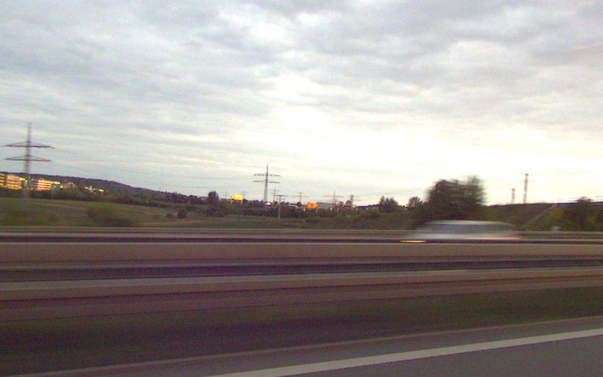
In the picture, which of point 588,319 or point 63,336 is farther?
point 588,319

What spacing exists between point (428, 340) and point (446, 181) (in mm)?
67271

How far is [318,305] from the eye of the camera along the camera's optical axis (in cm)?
859

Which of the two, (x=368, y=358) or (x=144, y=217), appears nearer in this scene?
(x=368, y=358)

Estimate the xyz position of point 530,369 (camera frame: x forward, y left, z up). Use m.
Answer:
(6.91, -2.45, -1.88)

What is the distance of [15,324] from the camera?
5797 millimetres

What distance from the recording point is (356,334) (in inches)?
321

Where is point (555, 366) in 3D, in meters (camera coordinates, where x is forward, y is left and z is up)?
(7.07, -2.77, -1.89)

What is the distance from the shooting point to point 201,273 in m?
10.4

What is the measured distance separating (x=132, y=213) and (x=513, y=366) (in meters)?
42.9

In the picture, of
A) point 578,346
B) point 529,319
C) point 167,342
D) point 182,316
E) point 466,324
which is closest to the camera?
point 167,342

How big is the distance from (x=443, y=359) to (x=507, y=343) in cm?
167

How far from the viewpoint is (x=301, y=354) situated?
7.09 m

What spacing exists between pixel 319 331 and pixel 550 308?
5.12 metres

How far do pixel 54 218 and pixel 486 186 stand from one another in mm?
50733

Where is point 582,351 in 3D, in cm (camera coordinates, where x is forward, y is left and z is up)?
(815, -351, -199)

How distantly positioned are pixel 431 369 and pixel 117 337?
339cm

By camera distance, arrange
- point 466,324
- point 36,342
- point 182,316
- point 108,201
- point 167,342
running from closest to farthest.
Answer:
point 36,342 → point 167,342 → point 182,316 → point 466,324 → point 108,201

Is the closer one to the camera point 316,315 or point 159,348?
point 159,348

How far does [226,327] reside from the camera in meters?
7.71

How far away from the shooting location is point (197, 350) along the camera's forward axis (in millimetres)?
6632

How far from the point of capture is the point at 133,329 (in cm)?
661

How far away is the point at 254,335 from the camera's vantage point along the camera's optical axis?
7399 mm
